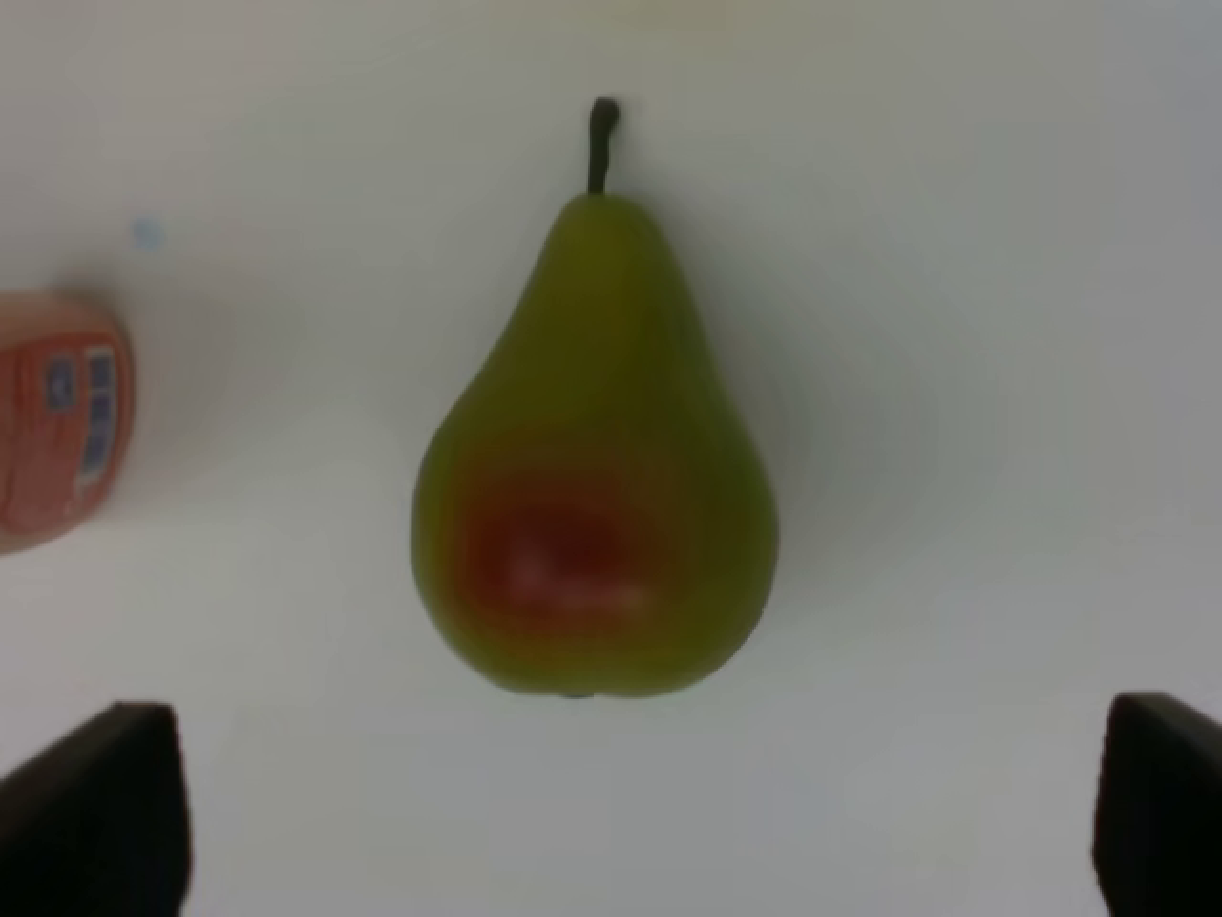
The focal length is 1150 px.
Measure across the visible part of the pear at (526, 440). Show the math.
Physical span ≈ 6.6 cm
Endpoints: (417, 485), (717, 362)
Span in pixels = √((717 − 417)² + (485 − 362)²) = 324 px
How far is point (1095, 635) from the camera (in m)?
0.261
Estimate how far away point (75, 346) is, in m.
0.243
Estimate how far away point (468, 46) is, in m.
0.253
